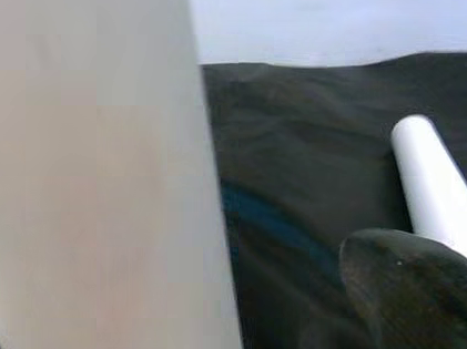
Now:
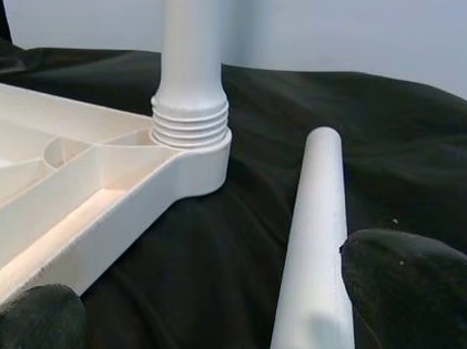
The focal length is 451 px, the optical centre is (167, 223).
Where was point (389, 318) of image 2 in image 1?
on the gripper
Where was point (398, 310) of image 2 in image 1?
on the gripper
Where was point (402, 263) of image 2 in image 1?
on the gripper
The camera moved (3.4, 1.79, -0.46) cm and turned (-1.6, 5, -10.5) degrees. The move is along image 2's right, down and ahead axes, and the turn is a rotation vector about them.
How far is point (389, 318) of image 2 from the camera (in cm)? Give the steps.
Same point in image 1: it moves with the camera, so can't triangulate
Estimated depth: about 8.2 cm
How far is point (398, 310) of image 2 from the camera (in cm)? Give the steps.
Same point in image 1: it moves with the camera, so can't triangulate
Estimated depth: about 7.9 cm
